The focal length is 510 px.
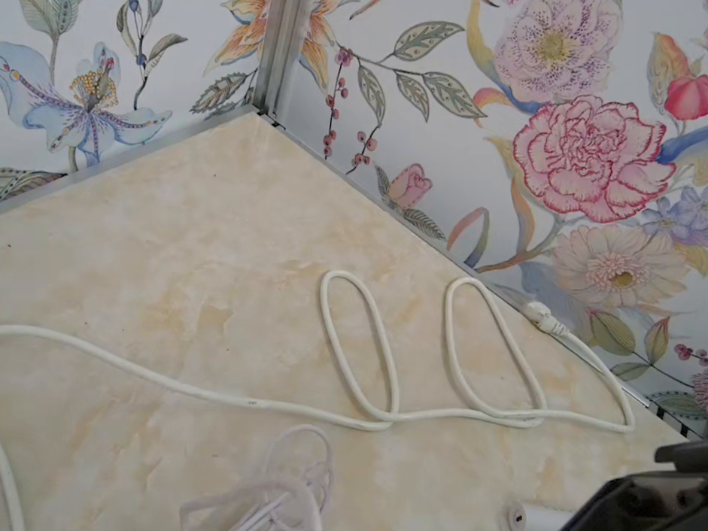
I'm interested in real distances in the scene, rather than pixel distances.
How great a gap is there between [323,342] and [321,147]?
380 mm

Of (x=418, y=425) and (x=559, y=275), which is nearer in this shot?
(x=418, y=425)

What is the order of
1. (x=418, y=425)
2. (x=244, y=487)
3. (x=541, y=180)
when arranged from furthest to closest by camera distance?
(x=541, y=180) → (x=418, y=425) → (x=244, y=487)

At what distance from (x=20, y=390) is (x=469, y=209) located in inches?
21.62

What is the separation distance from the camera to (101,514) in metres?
0.33

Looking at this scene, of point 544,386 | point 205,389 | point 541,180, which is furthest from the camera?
point 541,180

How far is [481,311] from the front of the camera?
0.60 metres

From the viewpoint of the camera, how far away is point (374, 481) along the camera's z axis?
1.354 ft

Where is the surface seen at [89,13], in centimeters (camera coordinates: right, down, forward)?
(-25.2, -22.2, 48.2)

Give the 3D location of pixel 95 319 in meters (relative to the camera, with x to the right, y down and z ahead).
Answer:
(-0.227, 0.045, 0.425)

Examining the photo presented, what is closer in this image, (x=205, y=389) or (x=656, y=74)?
(x=205, y=389)

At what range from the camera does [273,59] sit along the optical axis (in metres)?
0.74

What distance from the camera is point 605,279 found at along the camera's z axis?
63.8cm

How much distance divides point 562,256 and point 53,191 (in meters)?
0.59

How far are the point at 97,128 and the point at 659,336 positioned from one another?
27.29 inches

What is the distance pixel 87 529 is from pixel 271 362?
19.2cm

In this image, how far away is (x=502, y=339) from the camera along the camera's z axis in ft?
1.91

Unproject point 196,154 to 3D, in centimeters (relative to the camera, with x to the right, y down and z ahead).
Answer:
(-19.5, -12.6, 62.1)

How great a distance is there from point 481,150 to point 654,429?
0.36 meters

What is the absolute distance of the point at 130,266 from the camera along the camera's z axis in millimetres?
476

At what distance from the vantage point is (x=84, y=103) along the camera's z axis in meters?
0.53

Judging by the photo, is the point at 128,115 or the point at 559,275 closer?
the point at 128,115

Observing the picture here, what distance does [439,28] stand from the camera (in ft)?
2.05
